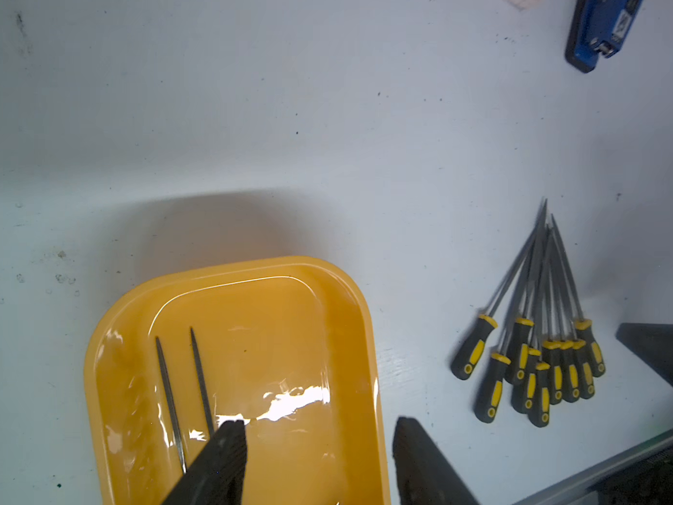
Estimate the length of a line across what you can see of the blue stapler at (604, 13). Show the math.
Physical size: about 5.5 cm
Edge pixels: (576, 7), (633, 21)
Apparent size = sqrt((633 - 576)^2 + (21 - 7)^2) = 59 px
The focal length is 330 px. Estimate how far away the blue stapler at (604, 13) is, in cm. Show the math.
Distance = focal length * physical size / apparent size = 330 * 5.5 / 59 = 30.8 cm
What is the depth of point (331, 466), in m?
0.28
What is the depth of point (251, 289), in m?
0.26
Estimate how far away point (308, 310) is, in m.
0.27
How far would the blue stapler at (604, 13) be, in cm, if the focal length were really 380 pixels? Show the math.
Distance = focal length * physical size / apparent size = 380 * 5.5 / 59 = 35.4 cm
